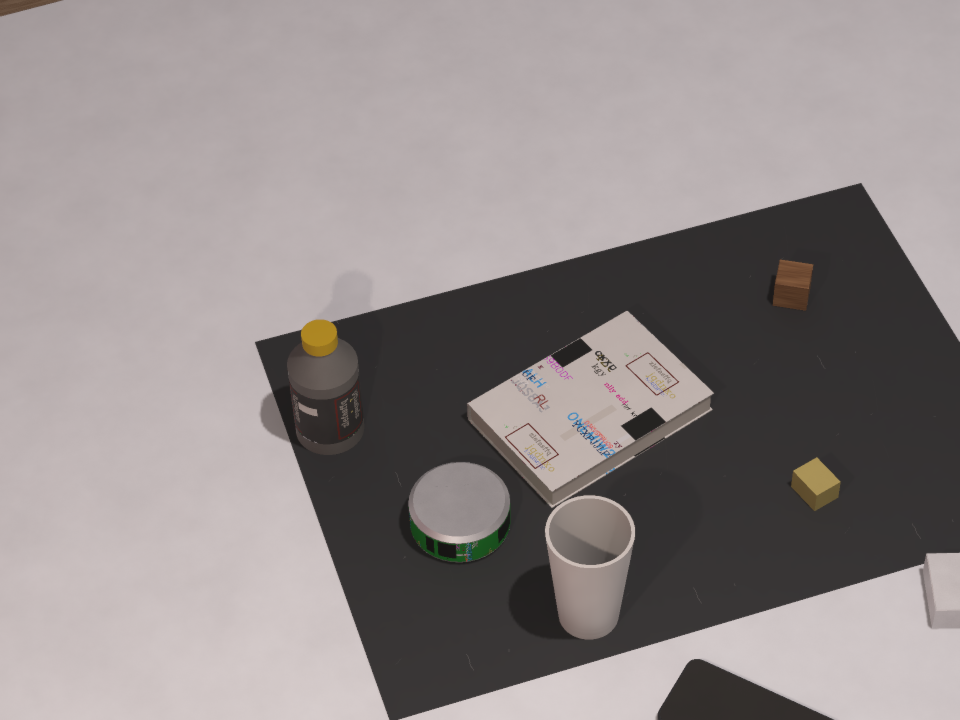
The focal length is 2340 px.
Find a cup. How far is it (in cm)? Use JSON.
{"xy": [589, 543], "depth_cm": 188.4}
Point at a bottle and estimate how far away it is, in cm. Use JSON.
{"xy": [325, 390], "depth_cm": 196.1}
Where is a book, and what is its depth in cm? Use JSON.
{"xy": [589, 408], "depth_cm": 202.3}
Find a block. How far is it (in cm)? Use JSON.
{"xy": [815, 484], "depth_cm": 196.6}
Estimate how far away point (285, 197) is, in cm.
223.2
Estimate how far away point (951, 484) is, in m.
1.990
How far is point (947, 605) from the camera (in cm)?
187.9
